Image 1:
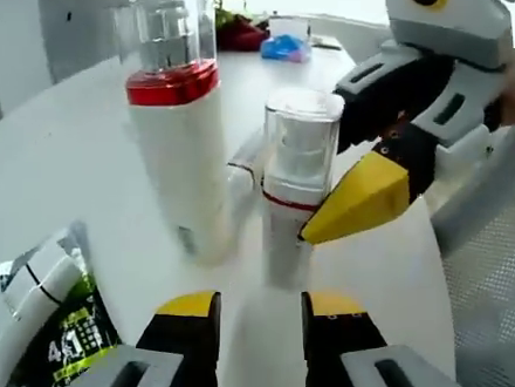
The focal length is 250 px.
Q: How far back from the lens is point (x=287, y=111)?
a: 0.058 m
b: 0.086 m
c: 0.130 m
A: b: 0.086 m
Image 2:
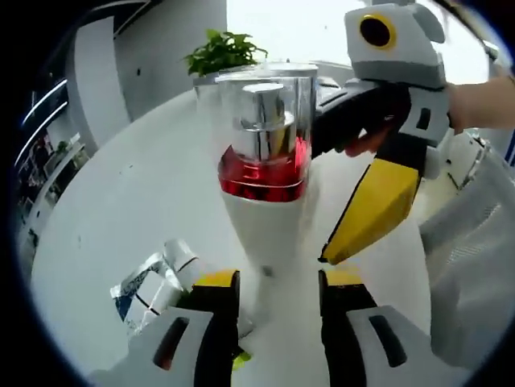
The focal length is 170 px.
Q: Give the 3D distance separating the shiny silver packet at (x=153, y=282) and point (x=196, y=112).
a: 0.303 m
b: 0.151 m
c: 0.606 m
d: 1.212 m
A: c: 0.606 m
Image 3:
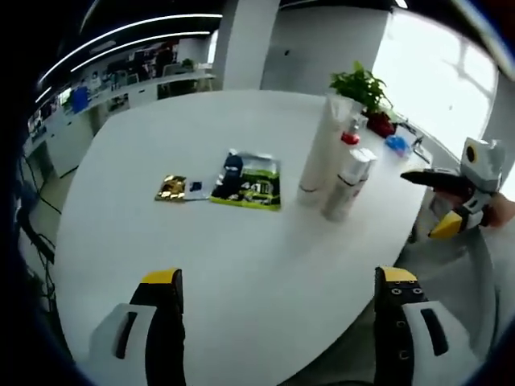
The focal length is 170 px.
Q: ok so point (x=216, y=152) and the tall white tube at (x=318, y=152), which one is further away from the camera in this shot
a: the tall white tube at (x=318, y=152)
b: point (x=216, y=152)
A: b: point (x=216, y=152)
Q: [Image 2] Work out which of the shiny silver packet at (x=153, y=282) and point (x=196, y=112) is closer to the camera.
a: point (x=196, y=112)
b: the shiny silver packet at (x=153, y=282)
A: b: the shiny silver packet at (x=153, y=282)
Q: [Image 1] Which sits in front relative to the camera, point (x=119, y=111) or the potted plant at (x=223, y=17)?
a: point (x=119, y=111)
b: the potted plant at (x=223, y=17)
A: a: point (x=119, y=111)
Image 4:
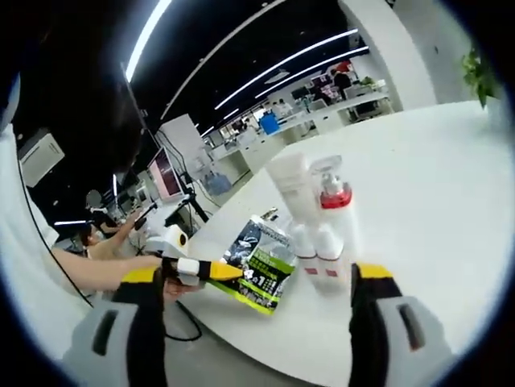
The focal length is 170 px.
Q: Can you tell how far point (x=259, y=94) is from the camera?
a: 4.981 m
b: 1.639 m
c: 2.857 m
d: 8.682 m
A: a: 4.981 m
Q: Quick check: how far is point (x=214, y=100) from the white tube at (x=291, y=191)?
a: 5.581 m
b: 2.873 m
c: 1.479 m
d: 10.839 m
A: a: 5.581 m
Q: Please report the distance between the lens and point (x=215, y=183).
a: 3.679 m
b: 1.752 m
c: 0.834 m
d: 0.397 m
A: a: 3.679 m
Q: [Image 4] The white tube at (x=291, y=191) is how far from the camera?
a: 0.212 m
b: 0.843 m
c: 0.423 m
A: a: 0.212 m
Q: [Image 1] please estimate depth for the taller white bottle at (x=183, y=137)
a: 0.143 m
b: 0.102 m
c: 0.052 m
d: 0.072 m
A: b: 0.102 m
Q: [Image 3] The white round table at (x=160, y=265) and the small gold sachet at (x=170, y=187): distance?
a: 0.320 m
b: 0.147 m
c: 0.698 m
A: b: 0.147 m
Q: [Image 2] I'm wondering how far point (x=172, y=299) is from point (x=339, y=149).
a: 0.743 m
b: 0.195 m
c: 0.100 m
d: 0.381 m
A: b: 0.195 m
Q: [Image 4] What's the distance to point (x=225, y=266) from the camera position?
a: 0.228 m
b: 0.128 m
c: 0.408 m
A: a: 0.228 m
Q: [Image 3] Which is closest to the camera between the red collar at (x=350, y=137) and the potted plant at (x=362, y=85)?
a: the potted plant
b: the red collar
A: b: the red collar
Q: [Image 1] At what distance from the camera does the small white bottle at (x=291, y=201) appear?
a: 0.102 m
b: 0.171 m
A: a: 0.102 m
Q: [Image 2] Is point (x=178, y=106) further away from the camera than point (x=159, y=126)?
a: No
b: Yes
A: b: Yes
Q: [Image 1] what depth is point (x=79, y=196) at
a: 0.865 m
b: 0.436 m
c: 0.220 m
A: c: 0.220 m
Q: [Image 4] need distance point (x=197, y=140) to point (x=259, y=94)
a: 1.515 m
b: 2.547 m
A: b: 2.547 m
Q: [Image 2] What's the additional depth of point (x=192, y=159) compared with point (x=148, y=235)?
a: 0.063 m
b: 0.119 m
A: b: 0.119 m
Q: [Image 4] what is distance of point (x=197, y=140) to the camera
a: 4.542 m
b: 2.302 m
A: a: 4.542 m
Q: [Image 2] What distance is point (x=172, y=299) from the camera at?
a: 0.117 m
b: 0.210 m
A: a: 0.117 m
